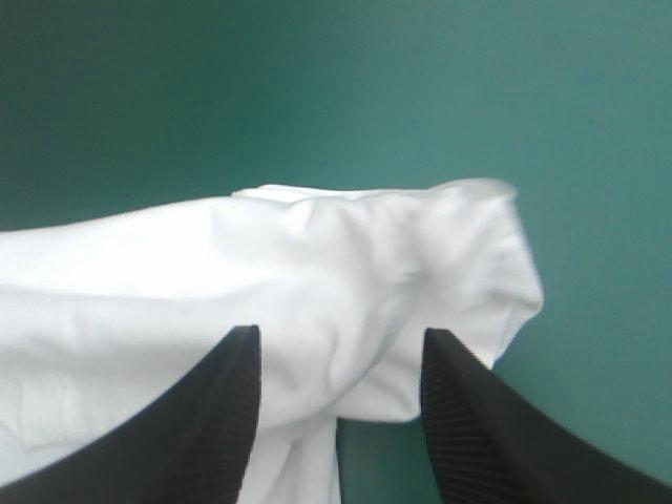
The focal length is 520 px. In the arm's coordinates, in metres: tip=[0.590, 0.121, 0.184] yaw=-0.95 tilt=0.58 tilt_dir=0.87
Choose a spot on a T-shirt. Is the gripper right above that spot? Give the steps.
T-shirt: pixel (314, 263)
Going straight down, the gripper lands at: (365, 353)
Error right in the image ≈ -0.019 m
Error up in the image ≈ 0.032 m
Image right, in the arm's axes = (cos(yaw), sin(yaw)) = (cos(-0.95), sin(-0.95)) = (0.582, -0.813)
Image up, in the arm's axes = (-sin(yaw), cos(yaw)) = (0.813, 0.582)
Move = error right * image right + error up * image up = -0.019 * (0.582, -0.813) + 0.032 * (0.813, 0.582) = (0.015, 0.034) m
Target = tip + move = (0.590, 0.121) + (0.015, 0.034) = (0.605, 0.155) m
Distance to move = sqrt(0.015^2 + 0.034^2) = 0.037 m
Lined up (within 0.02 m)? 0.037 >= 0.02, so no
